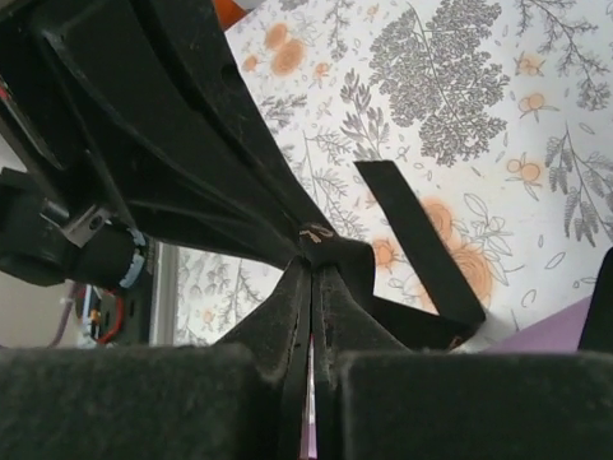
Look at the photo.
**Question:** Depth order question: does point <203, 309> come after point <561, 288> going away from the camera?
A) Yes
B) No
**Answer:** A)

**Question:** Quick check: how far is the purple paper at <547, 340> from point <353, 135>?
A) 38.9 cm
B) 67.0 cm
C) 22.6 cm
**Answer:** C)

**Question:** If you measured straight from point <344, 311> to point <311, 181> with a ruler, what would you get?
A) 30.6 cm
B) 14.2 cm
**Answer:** A)

